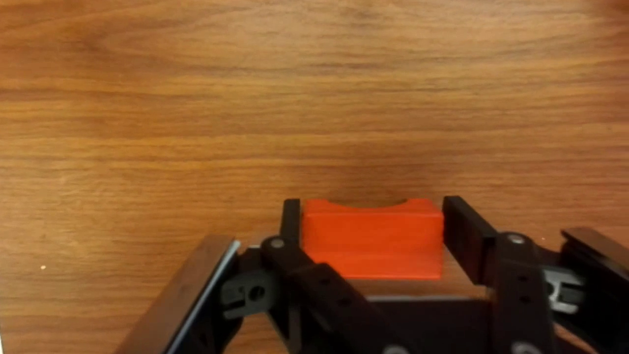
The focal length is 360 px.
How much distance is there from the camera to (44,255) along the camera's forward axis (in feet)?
0.695

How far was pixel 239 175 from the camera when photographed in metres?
0.195

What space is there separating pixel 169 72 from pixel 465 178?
0.164 metres

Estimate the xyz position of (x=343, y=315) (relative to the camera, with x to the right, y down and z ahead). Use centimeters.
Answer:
(0.6, 3.1, 8.3)

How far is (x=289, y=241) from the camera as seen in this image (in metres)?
0.125

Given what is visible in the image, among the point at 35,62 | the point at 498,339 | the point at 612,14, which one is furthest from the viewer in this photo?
the point at 35,62

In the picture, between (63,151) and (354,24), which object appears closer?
(354,24)

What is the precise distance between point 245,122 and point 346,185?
6.3 centimetres

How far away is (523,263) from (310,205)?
8.9 cm

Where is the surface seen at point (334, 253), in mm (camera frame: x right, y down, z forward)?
(8, 32, 155)

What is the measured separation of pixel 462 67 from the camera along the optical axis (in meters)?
0.179

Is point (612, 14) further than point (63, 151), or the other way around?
point (63, 151)

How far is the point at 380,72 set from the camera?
182 millimetres

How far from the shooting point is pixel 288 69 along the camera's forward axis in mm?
185

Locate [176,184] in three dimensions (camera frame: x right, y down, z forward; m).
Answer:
(-0.077, 0.003, 0.199)

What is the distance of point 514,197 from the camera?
187 millimetres

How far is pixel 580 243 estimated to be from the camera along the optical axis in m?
0.118

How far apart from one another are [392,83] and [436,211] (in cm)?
6.9

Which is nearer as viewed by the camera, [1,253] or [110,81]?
[110,81]

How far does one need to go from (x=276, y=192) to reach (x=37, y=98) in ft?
0.462

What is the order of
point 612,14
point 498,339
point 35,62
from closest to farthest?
point 498,339
point 612,14
point 35,62

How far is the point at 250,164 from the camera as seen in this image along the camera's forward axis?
0.637 feet
